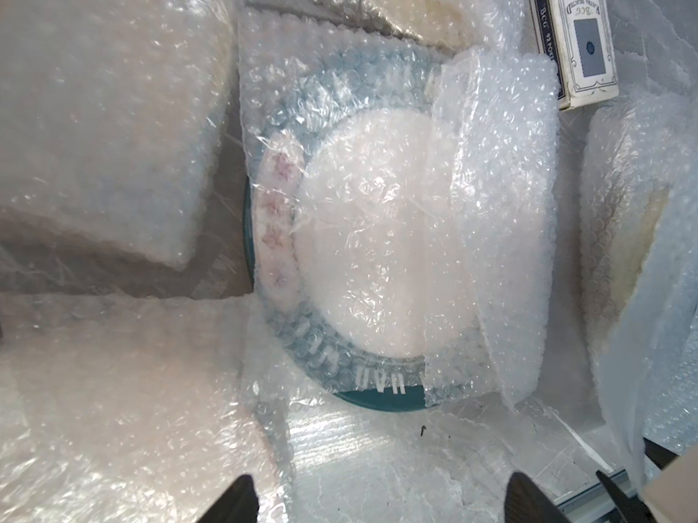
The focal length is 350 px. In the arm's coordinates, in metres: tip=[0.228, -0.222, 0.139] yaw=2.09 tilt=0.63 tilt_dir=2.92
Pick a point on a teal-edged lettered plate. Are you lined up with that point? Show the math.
Teal-edged lettered plate: at (382, 231)
Where the gripper would land if lowered straight down: (303, 397)
Error right in the picture ≈ 0.047 m
Error up in the picture ≈ 0.082 m
Picture right, in the arm's axes = (cos(yaw), sin(yaw)) = (cos(2.09), sin(2.09)) = (-0.496, 0.868)
Picture up, in the arm's axes = (-sin(yaw), cos(yaw)) = (-0.868, -0.496)
Move = error right * picture right + error up * picture up = 0.047 * (-0.496, 0.868) + 0.082 * (-0.868, -0.496) = (-0.094, 0.000) m
Goal = tip + move = (0.228, -0.222) + (-0.094, 0.000) = (0.134, -0.222) m
Length of the move = sqrt((-0.094)^2 + 0.000^2) = 0.094 m
Lined up (within 0.02 m)? 0.094 >= 0.02, so no
